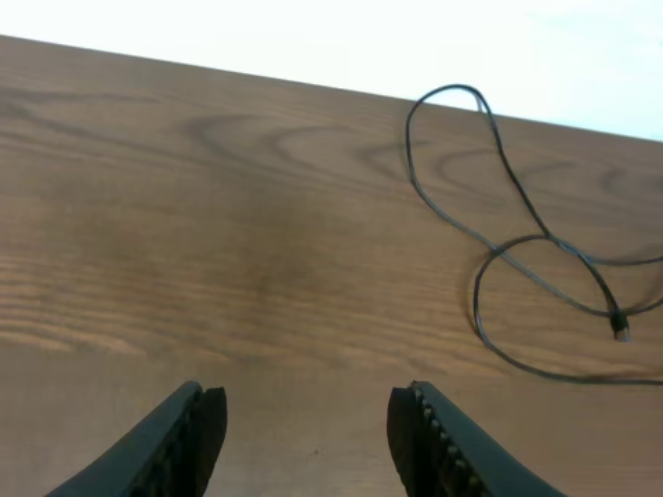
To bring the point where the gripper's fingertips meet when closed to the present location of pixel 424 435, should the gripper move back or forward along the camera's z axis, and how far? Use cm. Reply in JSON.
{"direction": "back", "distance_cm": 2.4}

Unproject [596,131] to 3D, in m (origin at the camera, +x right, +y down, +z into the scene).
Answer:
(0.374, -0.165, 0.650)

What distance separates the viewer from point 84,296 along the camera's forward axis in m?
0.388

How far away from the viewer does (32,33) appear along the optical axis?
1.591ft

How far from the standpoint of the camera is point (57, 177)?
0.431m

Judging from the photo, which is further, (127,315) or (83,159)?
(83,159)

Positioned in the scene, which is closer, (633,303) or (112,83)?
(112,83)

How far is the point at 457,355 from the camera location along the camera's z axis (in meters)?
0.449

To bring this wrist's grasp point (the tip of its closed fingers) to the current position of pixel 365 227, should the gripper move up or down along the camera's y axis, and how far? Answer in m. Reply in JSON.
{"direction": "up", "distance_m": 0.057}

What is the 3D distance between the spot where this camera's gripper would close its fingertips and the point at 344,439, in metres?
0.323

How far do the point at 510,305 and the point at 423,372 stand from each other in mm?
131

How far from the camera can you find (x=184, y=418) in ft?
0.240

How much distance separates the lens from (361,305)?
0.448 m

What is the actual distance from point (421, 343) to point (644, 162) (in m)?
0.455

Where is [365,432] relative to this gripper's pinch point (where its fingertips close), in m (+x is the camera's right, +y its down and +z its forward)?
(0.035, 0.128, 0.300)

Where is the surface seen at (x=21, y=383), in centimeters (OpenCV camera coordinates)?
(-25.1, 10.9, 34.7)

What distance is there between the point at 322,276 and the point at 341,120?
210 mm

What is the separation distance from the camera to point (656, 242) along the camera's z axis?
0.582 m

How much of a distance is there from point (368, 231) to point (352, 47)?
0.706 feet

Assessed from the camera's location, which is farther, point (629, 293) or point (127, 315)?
point (629, 293)

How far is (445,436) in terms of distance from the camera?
0.071 m

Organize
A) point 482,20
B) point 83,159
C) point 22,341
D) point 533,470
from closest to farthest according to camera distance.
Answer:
point 22,341
point 533,470
point 83,159
point 482,20

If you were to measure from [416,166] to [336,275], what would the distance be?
0.182m

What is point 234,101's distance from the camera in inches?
20.65

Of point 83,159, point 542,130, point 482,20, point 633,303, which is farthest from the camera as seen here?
point 542,130

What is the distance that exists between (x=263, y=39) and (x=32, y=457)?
1.509 feet

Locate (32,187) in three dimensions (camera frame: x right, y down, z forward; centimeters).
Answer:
(-29.2, -6.0, 42.0)
